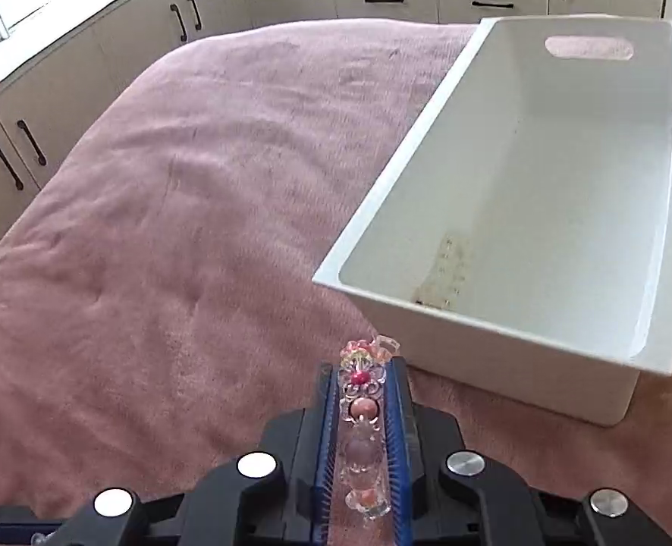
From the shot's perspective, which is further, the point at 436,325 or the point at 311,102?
the point at 311,102

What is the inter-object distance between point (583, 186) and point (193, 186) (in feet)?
1.152

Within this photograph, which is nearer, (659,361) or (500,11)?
(659,361)

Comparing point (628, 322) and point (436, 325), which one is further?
point (628, 322)

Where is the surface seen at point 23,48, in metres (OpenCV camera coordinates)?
(-0.827, -0.570, 0.907)

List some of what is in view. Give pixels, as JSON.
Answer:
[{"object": "white bin", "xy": [659, 237]}, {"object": "colourful beaded bracelet", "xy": [361, 434]}]

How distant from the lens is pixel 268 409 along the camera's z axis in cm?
28.9

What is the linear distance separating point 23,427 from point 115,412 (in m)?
0.099

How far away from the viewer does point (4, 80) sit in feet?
2.490

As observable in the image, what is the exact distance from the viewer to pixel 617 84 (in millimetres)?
320

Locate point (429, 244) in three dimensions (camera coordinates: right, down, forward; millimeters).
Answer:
(63, -19, 312)

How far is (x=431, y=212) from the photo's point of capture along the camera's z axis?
305 mm

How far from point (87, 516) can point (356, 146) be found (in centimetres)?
39.7

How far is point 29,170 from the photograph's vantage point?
0.891 m

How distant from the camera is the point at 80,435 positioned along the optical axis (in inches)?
11.65

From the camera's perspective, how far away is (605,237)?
294 mm

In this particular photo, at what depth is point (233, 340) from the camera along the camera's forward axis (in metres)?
0.325

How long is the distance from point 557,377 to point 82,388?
0.329 m
